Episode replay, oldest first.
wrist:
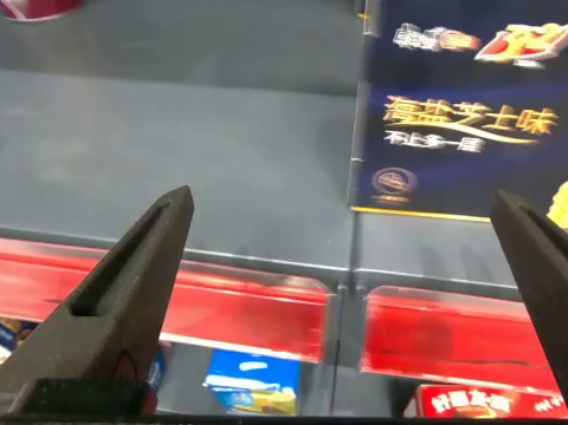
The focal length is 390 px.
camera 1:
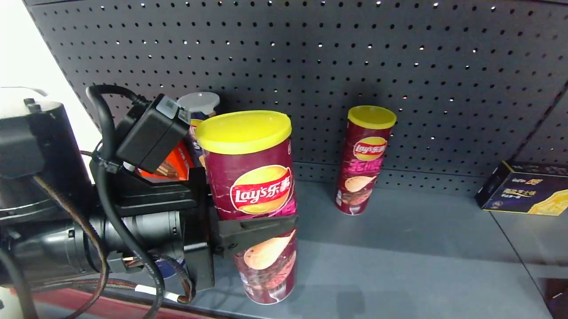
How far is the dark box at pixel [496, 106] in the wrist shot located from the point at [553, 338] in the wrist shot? approximately 8.4 centimetres
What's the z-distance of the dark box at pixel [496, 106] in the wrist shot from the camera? approximately 13.3 centimetres
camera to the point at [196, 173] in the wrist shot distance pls approximately 21.3 centimetres
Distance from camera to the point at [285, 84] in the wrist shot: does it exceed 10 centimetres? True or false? true
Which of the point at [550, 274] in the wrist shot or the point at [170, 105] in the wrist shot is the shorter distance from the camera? the point at [550, 274] in the wrist shot
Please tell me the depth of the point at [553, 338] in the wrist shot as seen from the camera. approximately 8.5 centimetres
